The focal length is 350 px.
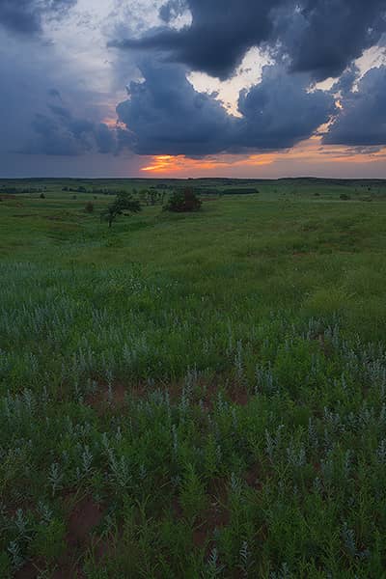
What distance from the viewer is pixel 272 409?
3.87 m

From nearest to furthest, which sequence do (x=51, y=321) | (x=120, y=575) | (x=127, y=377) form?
(x=120, y=575) < (x=127, y=377) < (x=51, y=321)

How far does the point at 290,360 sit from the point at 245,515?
2478mm

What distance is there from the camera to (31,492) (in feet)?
9.38

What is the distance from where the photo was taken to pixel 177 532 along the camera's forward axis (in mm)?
2521

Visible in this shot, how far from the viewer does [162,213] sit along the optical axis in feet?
232

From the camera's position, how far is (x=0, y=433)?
355 cm

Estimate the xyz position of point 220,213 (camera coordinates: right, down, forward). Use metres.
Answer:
(4.85, -13.37, 61.81)

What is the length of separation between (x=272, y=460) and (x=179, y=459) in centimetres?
83

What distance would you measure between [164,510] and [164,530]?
216 mm

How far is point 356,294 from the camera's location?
845 centimetres

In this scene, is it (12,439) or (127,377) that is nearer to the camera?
(12,439)

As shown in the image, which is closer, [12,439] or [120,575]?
[120,575]

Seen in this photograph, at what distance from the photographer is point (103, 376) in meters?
4.91

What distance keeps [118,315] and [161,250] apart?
14813 mm

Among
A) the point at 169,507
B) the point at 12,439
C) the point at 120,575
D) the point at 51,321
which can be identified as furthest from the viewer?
the point at 51,321

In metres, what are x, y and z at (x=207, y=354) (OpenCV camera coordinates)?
(0.22, 0.97, 5.23)

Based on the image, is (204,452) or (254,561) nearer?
(254,561)

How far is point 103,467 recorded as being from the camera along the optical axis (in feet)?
10.3

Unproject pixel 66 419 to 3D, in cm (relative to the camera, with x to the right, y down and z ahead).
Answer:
(-135, 138, 373)

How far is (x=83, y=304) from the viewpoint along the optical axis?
774 centimetres

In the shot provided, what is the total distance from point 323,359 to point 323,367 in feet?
0.35

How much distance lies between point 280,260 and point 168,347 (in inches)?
416
